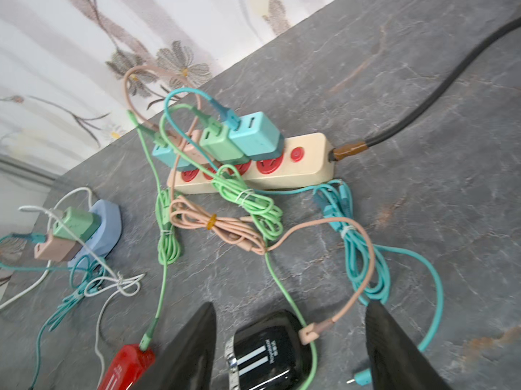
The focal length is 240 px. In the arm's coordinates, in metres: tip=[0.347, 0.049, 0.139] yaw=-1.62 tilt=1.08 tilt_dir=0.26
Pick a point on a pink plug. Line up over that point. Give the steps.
Pink plug: at (309, 334)
Where the gripper would land: (370, 326)
Error right in the picture ≈ -0.044 m
Error up in the picture ≈ -0.005 m
Picture right, in the arm's axes = (cos(yaw), sin(yaw)) = (cos(-1.62), sin(-1.62)) = (-0.049, -0.999)
Picture up, in the arm's axes = (-sin(yaw), cos(yaw)) = (0.999, -0.049)
Move = error right · picture right + error up · picture up = -0.044 · (-0.049, -0.999) + (-0.005) · (0.999, -0.049) = (-0.003, 0.044) m
Target = tip + move = (0.347, 0.049) + (-0.003, 0.044) = (0.344, 0.093) m
Distance to move = √((-0.003)² + 0.044²) = 0.044 m
Lined up before moving (within 0.02 m)? 0.044 ≥ 0.02, so no
